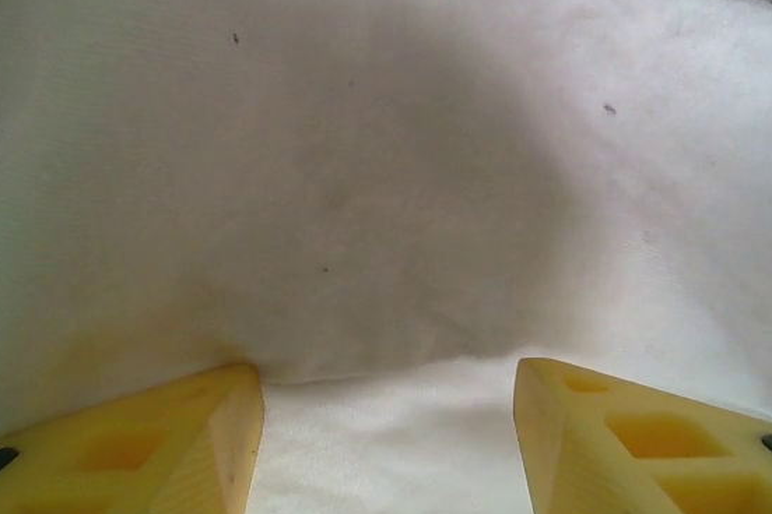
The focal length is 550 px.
Query: what correction lines the end effector up with the cream t-shirt at column 343, row 127? horizontal and vertical
Answer in cm.
Result: 0.8 centimeters left, 3.9 centimeters up
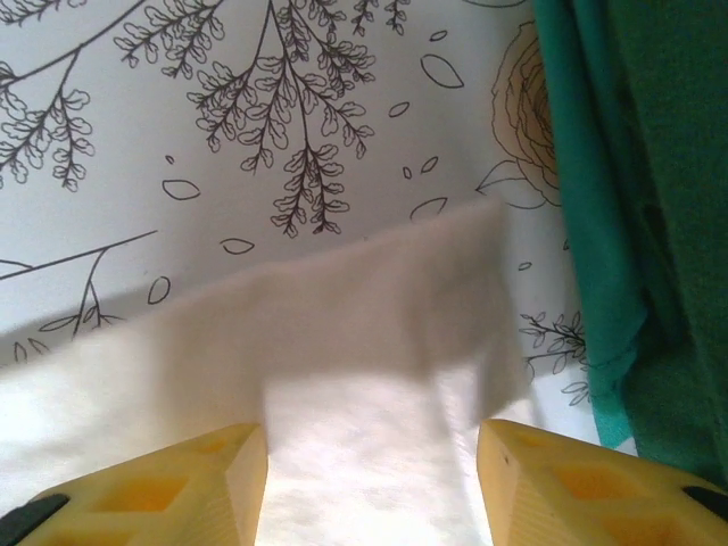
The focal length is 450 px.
Query: what correction lines the end effector up with the dark green t-shirt at column 648, row 228? horizontal and vertical
Answer in cm.
Result: 5.3 centimeters right, 4.4 centimeters up
